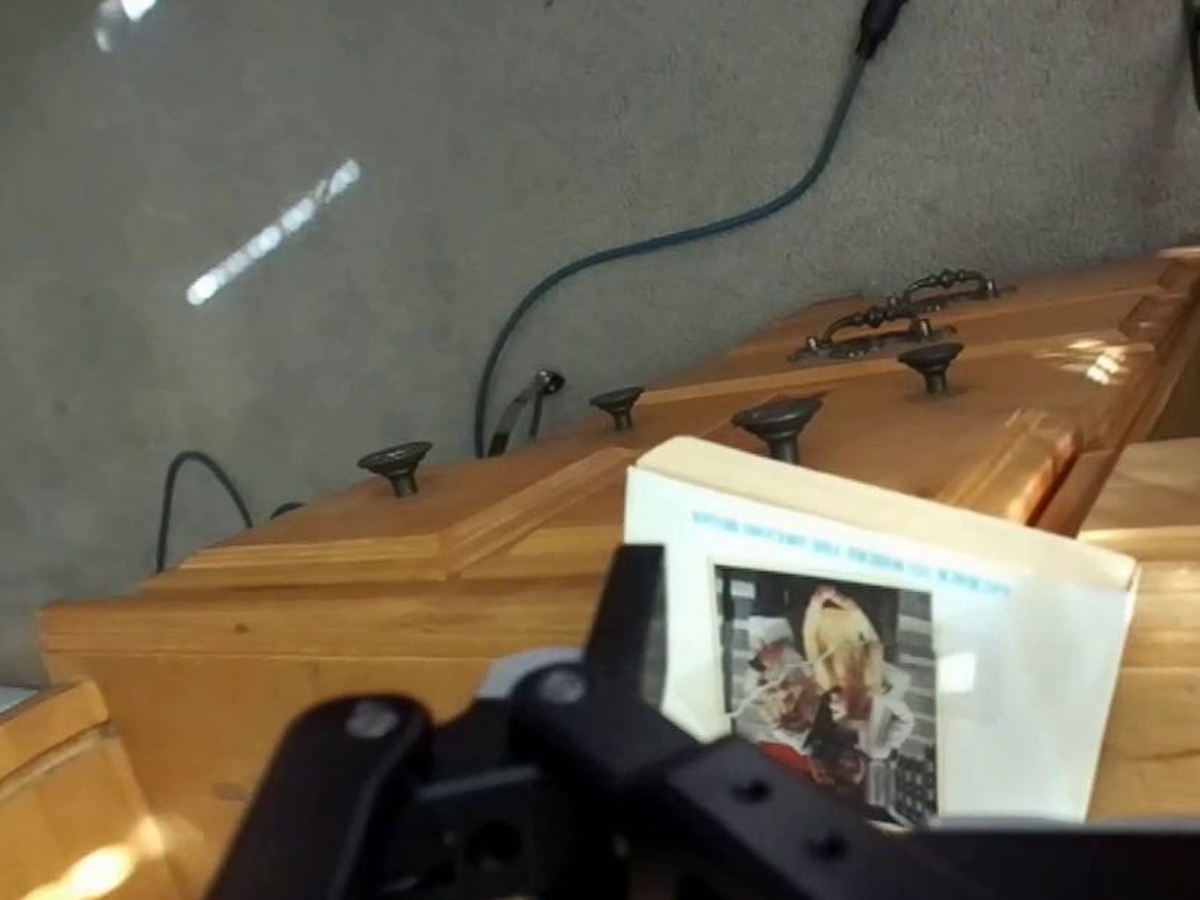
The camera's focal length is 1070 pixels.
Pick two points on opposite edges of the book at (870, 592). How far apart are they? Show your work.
Physical span ≈ 6.1 cm
Edges: (824, 765), (897, 494)
Apparent span = √((897 − 824)² + (765 − 494)²) = 281 px
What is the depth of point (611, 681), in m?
0.118
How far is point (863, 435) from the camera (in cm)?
39.7
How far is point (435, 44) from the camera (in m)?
1.190
